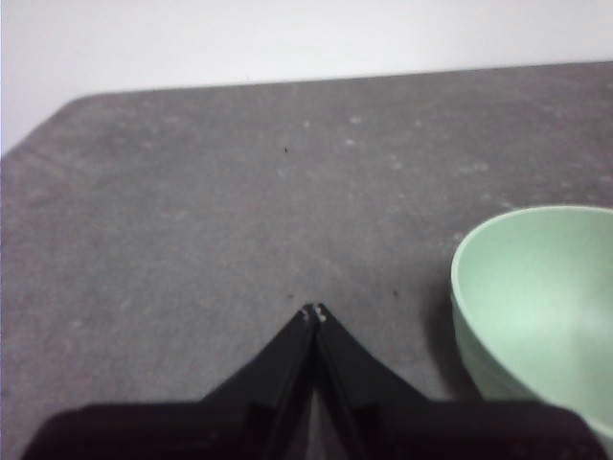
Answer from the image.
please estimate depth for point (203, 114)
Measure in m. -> I'd say 0.642 metres.
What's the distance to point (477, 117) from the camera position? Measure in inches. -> Estimated at 22.9 inches.
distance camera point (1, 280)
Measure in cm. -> Approximately 34.4 centimetres.
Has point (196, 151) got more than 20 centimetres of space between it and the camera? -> yes
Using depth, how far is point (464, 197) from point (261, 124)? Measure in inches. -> Around 12.1 inches, point to point.
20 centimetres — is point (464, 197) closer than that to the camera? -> no
